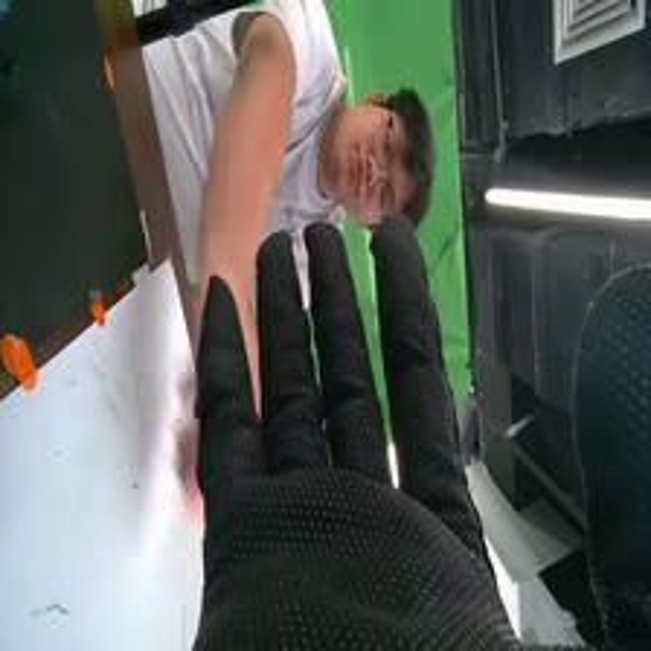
distance from camera to pixel (91, 39)?
Answer: ~30.6 cm.
Looking at this photo, what's the depth of pixel (486, 88)?
Answer: ~235.6 cm.
which is nearer, pixel (483, 358) or pixel (132, 274)
Answer: Pixel (132, 274).
Let me know the depth of pixel (74, 280).
Answer: ~23.2 cm.
Estimate the camera's range to pixel (489, 515).
Answer: ~291.0 cm.
